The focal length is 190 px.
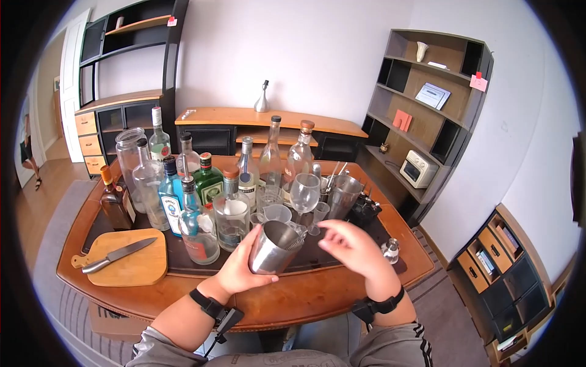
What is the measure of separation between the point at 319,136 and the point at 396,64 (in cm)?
121.8

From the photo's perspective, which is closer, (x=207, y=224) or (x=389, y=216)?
(x=207, y=224)

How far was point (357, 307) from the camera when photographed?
11.44 inches

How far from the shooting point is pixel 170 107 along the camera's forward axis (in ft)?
4.323

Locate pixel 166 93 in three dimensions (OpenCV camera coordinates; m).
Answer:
(-1.140, -0.725, 1.171)

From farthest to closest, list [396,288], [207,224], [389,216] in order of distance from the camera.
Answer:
[389,216]
[207,224]
[396,288]

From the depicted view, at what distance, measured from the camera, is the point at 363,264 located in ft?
0.935

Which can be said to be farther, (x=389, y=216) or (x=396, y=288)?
(x=389, y=216)

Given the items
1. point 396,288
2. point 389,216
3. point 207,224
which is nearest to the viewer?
point 396,288

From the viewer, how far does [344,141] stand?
72.00 inches

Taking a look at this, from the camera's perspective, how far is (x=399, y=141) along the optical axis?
6.412 ft

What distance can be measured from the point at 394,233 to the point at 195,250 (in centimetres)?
65.6

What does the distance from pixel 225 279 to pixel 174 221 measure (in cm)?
22.3

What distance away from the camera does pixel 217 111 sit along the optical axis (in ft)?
4.719

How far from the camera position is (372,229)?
0.646 m

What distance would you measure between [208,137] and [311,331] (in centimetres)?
150.9

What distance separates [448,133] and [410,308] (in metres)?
1.764

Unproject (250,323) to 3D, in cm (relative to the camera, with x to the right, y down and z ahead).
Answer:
(-10.8, 31.2, 30.7)

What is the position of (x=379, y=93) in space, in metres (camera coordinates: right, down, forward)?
(0.910, -0.981, 1.864)

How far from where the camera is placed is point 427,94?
4.697ft

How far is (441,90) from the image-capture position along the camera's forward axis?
1.267m

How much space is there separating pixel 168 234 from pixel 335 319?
578 millimetres
